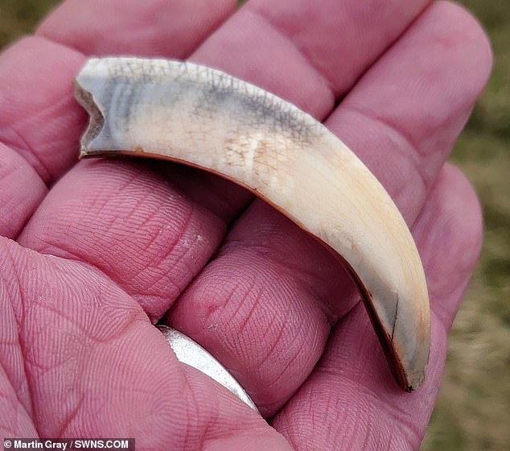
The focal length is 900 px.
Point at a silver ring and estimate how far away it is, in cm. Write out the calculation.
Position in the image: (203, 362)
Opposite edges: (157, 324), (257, 409)
Size in the image = √((257 − 157)² + (409 − 324)²) = 131 px
Physical size ≈ 1.9 cm
Depth = focal length × physical size ÷ size in the image = 900 × 1.9 ÷ 131 = 13.1 cm
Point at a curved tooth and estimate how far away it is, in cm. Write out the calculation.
Position in the image: (270, 174)
Opposite edges: (104, 58), (427, 295)
Size in the image = √((427 − 104)² + (295 − 58)²) = 401 px
Physical size ≈ 5.9 cm
Depth = focal length × physical size ÷ size in the image = 900 × 5.9 ÷ 401 = 13.2 cm
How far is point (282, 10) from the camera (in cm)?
15.5
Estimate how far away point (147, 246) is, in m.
0.132
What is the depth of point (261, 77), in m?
0.150
